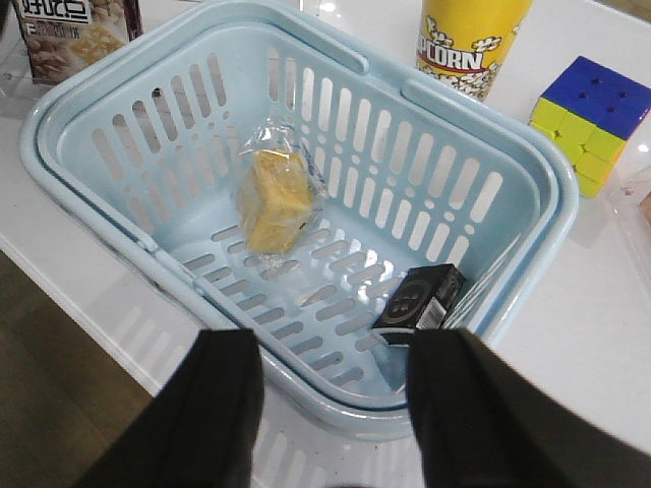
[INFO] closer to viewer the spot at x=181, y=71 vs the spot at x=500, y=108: The spot at x=181, y=71
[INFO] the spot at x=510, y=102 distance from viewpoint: 62 cm
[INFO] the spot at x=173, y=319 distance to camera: 45 cm
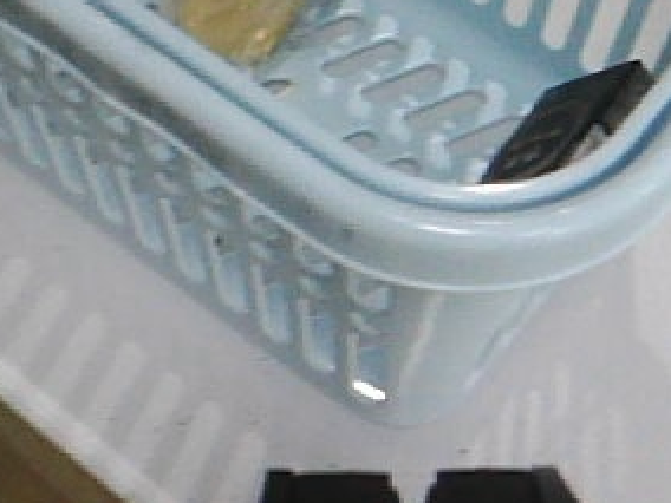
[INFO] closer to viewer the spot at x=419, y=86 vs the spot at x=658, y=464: The spot at x=658, y=464
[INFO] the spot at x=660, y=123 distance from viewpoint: 25 cm
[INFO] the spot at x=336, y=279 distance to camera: 32 cm
